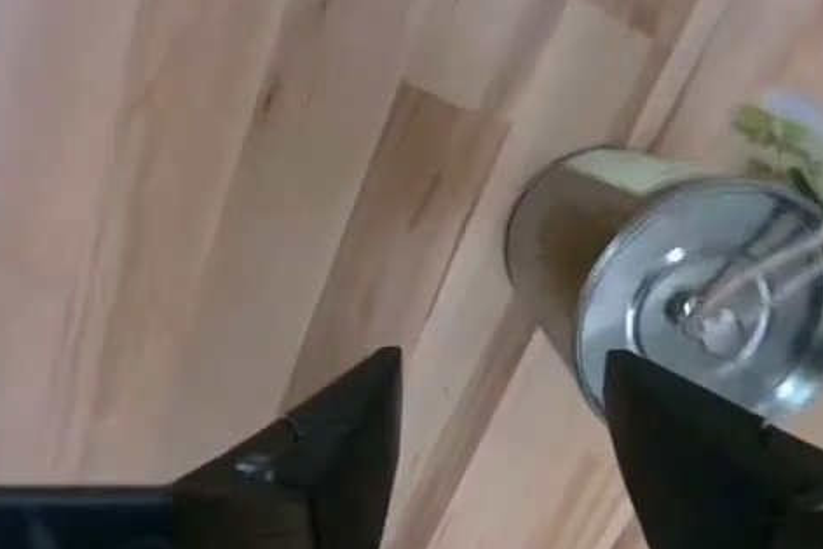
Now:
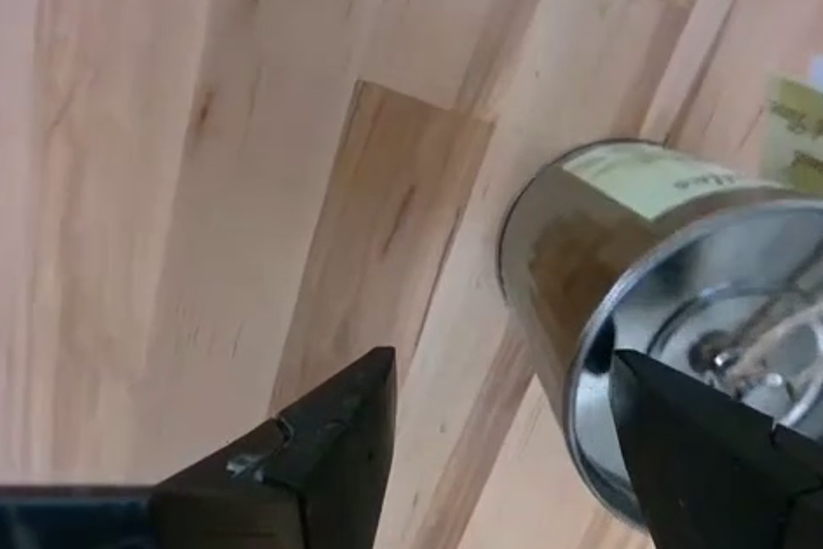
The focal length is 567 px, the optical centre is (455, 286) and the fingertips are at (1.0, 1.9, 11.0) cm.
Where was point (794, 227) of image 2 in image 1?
[744, 205]
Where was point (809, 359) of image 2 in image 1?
[755, 303]
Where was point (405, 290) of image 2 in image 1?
[426, 262]
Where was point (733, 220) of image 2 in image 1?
[701, 195]
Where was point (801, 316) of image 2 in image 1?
[749, 272]
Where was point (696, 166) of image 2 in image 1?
[673, 163]
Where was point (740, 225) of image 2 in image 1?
[706, 200]
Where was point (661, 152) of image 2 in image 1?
[646, 155]
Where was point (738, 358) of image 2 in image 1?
[702, 305]
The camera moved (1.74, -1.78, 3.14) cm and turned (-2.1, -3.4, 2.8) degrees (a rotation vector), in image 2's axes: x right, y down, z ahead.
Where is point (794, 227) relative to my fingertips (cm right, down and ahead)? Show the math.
Same point in image 1: (744, 205)
Lens distortion: small
With the camera's turn undone = (744, 205) rotated by (2.1, 3.4, -2.8) degrees = (785, 165)
Disparity in y = 165 - 227 = -62 px
Pixels from centre = 165 - 286 = -121 px
Depth = (focal length × move down - pixels from centre × move ahead) / disparity = (567 × (-1.78) - (-121) × 3.14) / (-62) = (-1009.26 - (-379.94)) / (-62) = -629.32 / (-62) = 10.2 cm
Right of the camera = (x - centre x) × depth / focal length = (794 - 455) × 10.2 / 567 = 6.1 cm
Down from the camera = (y - centre y) × depth / focal length = (227 - 286) × 10.2 / 567 = -1.1 cm
Offset = (right, down, depth) - fingertips = (6.1, -1.1, 10.2) - (1.0, 1.9, 11.0) = (5.1, -3.0, -0.8) cm
Between the fingers? no
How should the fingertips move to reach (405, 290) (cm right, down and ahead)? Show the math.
Same point in image 1: (426, 262)
Lens distortion: small
With the camera's turn undone = (426, 262) rotated by (2.1, 3.4, -2.8) degrees = (458, 242)
Disparity in x = 458 - 405 = 53 px
Pixels from centre = 458 - 455 = 3 px
Depth = (focal length × move right - pixels from centre × move ahead) / disparity = (567 × 1.74 - 3 × 3.14) / 53 = (986.58 - 9.42) / 53 = 977.16 / 53 = 18.4 cm
Right of the camera = (x - centre x) × depth / focal length = (405 - 455) × 18.4 / 567 = -1.6 cm
Down from the camera = (y - centre y) × depth / focal length = (290 - 286) × 18.4 / 567 = 0.1 cm
Offset = (right, down, depth) - fingertips = (-1.6, 0.1, 18.4) - (1.0, 1.9, 11.0) = (-2.6, -1.8, 7.4) cm
Between the fingers? no
